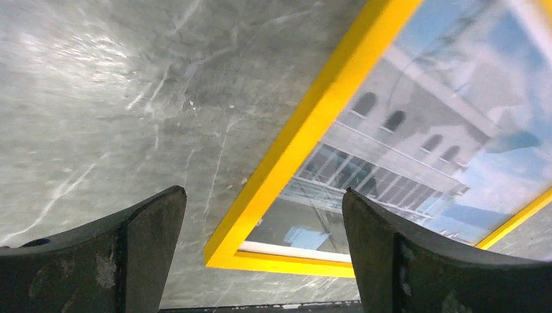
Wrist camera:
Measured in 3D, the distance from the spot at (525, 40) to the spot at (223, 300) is 40 centimeters.
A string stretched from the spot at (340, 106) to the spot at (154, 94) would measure 12 centimeters.
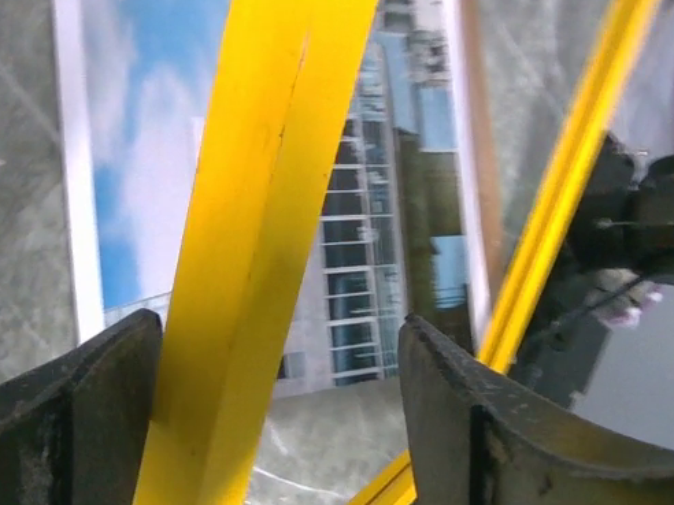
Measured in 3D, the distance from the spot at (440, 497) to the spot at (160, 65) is 33 centimeters.
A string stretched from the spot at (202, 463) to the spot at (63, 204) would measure 25 centimeters.
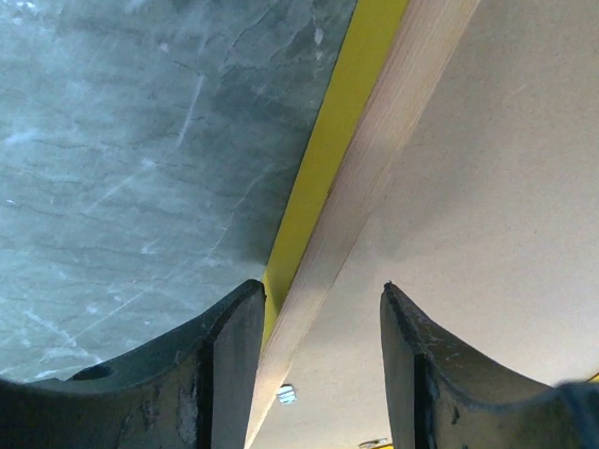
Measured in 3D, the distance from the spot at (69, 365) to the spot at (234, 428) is 10 centimeters.
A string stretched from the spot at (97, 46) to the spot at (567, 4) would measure 10 centimeters.
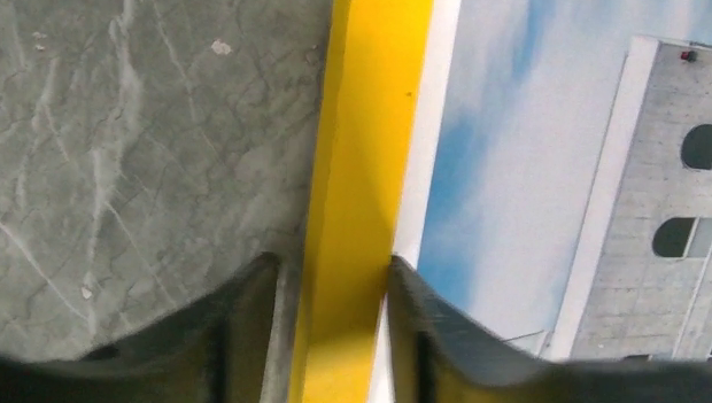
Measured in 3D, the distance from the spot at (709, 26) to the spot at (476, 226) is 10 centimeters.
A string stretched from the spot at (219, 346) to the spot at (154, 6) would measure 9 centimeters.
